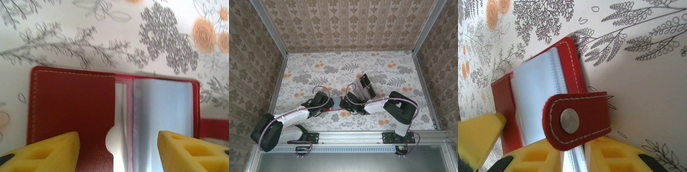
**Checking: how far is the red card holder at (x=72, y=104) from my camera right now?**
9.7 cm

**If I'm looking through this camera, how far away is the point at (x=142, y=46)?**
12.8 cm

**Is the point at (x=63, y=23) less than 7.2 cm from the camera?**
No

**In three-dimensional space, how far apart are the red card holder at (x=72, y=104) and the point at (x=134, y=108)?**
5.3 cm

